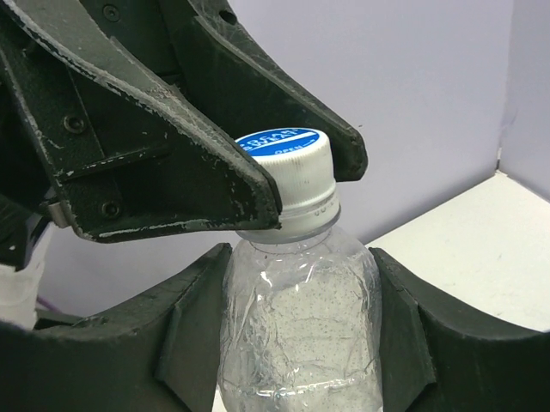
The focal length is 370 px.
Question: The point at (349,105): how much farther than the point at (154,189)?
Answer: 53.9 centimetres

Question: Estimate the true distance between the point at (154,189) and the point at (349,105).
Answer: 59.1 centimetres

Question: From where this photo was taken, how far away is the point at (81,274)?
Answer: 65.6 centimetres

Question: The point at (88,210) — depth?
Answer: 12.6 centimetres

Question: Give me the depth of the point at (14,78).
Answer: 11.5 centimetres

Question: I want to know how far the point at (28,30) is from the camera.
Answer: 10.4 centimetres

